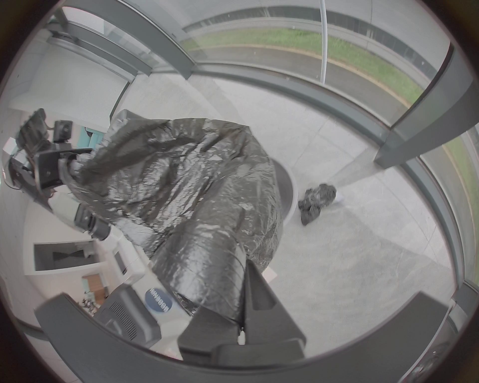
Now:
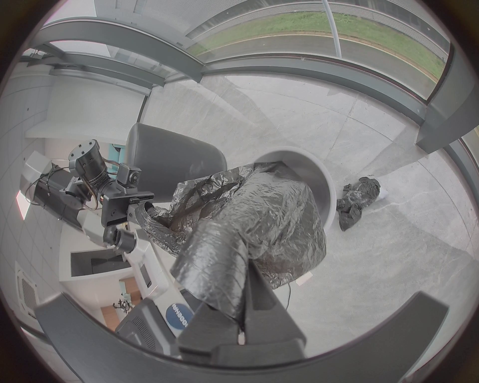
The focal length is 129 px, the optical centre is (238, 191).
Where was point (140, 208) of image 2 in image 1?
moved
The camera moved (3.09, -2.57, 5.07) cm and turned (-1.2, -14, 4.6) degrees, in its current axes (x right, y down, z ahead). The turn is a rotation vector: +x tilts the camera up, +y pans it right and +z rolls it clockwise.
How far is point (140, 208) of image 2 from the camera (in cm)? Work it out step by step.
Match in image 1: it moved, so can't triangulate
Estimated depth: about 16.1 cm
